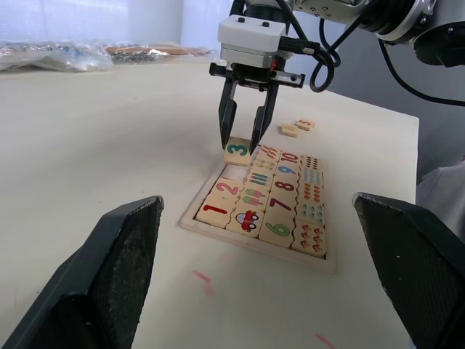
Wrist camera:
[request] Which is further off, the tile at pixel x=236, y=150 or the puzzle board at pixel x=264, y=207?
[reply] tile
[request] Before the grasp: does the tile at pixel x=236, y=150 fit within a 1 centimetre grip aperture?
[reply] no
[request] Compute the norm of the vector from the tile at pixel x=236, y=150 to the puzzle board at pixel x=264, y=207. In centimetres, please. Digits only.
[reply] 8.3
